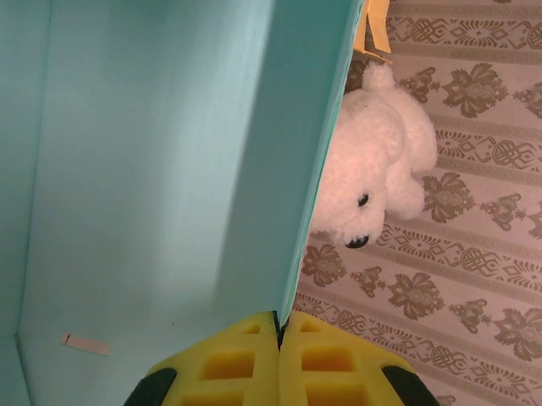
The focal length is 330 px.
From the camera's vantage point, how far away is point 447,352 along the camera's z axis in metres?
0.445

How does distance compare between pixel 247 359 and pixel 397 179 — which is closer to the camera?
pixel 247 359

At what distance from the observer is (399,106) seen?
0.339 metres

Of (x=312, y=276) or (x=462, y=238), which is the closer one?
(x=462, y=238)

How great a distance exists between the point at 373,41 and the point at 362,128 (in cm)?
22.9

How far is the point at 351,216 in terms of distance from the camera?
262mm

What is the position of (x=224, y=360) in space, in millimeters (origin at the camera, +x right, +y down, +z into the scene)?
(-11, 34, 71)

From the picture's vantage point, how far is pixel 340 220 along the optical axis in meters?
0.260

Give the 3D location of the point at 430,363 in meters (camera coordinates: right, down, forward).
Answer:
(0.218, 0.223, 0.454)

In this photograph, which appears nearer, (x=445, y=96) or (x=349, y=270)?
(x=445, y=96)

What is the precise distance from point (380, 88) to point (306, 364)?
0.343 meters

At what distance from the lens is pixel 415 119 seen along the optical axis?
345 mm

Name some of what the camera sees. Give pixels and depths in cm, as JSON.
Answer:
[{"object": "white plush bear", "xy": [373, 169], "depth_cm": 25.5}]

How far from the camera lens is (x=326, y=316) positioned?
1.675 ft

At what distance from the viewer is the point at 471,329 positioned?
17.02 inches

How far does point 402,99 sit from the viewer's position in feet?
1.135

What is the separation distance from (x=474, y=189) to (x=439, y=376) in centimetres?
26.1

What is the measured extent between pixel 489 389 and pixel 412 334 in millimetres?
110
